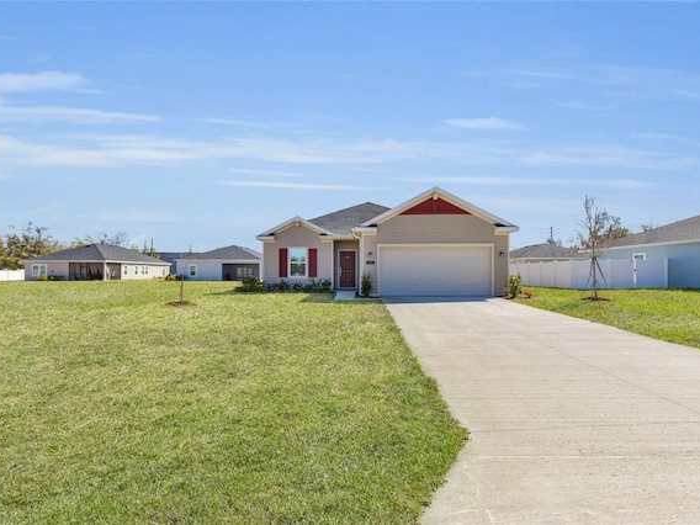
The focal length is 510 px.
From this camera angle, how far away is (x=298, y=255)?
26.8 meters

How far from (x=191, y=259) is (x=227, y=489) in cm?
5290

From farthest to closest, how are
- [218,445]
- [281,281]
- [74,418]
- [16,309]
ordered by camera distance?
[281,281] → [16,309] → [74,418] → [218,445]

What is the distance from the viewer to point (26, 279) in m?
51.4

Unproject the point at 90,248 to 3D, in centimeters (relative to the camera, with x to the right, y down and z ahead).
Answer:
(-2650, -144, 5270)

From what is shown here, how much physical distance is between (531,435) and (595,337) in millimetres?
6738

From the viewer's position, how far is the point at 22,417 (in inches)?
224

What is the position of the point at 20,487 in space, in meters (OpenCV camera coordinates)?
(-2.53, 1.73, 3.97)

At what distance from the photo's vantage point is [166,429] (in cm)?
508

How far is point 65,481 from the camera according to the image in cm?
402

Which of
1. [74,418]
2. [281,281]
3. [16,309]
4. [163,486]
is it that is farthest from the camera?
[281,281]

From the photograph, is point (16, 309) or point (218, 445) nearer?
point (218, 445)

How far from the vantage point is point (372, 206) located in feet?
104

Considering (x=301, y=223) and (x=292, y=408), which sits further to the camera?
(x=301, y=223)

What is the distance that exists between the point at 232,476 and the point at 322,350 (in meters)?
5.06

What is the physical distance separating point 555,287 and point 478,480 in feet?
91.4

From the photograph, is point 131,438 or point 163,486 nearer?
point 163,486

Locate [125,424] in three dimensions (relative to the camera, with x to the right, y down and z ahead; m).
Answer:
(-2.32, 1.67, 5.30)

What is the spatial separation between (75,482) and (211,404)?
6.34 ft

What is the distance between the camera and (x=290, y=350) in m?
9.02

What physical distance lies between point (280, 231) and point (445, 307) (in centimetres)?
1232

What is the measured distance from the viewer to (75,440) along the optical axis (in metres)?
4.90

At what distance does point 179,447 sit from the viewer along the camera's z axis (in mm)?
4570
